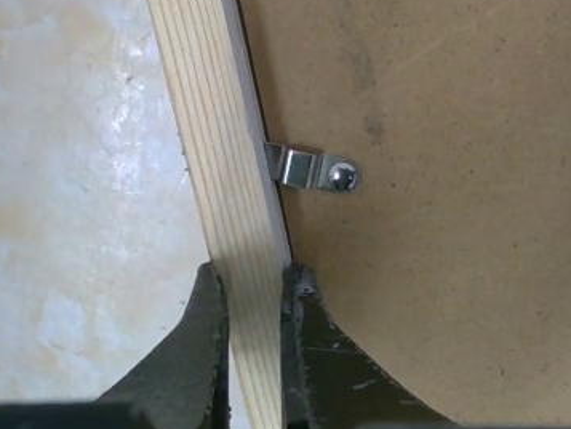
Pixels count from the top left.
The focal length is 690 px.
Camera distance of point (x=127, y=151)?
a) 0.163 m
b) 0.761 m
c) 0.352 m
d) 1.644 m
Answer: a
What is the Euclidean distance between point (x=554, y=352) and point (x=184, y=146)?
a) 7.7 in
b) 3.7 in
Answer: b
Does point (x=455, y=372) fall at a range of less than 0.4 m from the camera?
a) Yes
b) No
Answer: a
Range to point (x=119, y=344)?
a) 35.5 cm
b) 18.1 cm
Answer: b
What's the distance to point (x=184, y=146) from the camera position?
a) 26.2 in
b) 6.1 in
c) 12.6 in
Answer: b
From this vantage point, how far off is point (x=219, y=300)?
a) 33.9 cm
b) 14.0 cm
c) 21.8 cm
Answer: b
